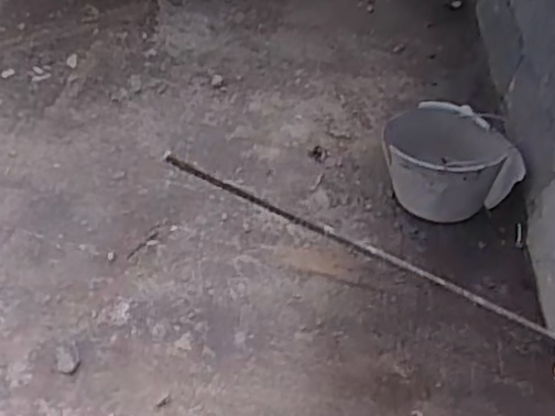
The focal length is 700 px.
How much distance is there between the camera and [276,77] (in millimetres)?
1926

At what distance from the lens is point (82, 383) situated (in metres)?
1.412

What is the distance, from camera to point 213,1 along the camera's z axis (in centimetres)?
205.1

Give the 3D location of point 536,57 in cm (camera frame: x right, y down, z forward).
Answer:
(55.0, -31.9, 150.1)

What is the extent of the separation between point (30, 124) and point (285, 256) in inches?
31.34

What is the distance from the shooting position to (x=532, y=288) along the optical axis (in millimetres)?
1547

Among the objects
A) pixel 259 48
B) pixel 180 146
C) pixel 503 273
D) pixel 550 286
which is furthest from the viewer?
pixel 259 48

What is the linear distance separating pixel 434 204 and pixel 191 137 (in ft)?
2.086

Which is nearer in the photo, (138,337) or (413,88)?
(138,337)

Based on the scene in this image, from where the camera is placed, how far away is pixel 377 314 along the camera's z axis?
1.501 metres

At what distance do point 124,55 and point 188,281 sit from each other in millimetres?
753

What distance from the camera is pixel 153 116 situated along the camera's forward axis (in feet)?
5.943

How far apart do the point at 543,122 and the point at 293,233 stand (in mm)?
578

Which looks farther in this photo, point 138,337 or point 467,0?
point 467,0

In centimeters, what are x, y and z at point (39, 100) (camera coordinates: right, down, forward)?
(-64.3, -29.0, 188.8)

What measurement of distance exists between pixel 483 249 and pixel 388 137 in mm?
332

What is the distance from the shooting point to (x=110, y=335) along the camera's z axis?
1.472 metres

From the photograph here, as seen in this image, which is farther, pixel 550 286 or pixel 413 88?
pixel 413 88

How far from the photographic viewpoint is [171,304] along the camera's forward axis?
60.04 inches

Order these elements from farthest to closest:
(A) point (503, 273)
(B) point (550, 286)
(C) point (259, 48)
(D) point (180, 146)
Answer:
(C) point (259, 48)
(D) point (180, 146)
(A) point (503, 273)
(B) point (550, 286)

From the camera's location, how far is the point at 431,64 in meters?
1.897

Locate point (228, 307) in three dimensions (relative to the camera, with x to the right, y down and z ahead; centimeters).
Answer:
(-10.6, 21.5, 151.6)

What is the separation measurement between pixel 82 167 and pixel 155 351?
538 mm
